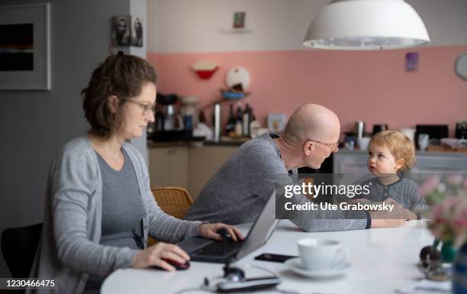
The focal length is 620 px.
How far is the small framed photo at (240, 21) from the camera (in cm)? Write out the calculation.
Edge pixels: (239, 11), (239, 28)
Real span ≈ 18.6 cm
Span in pixels = 28 - 11 = 17 px
Depth = focal length × real span / span in pixels = 620 × 18.6 / 17 = 678.4 cm
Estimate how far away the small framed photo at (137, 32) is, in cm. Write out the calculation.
Edge pixels: (137, 17), (137, 46)
Real span ≈ 19.0 cm
Span in pixels = 46 - 17 = 29 px
Depth = focal length × real span / span in pixels = 620 × 19.0 / 29 = 406.2 cm
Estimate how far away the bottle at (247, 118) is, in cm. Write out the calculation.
Edge pixels: (246, 103), (246, 136)
Real span ≈ 35.2 cm
Span in pixels = 136 - 103 = 33 px
Depth = focal length × real span / span in pixels = 620 × 35.2 / 33 = 661.3 cm
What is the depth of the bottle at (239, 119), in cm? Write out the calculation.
Edge pixels: (238, 105), (238, 136)
Real span ≈ 32.9 cm
Span in pixels = 136 - 105 = 31 px
Depth = focal length × real span / span in pixels = 620 × 32.9 / 31 = 658.0 cm
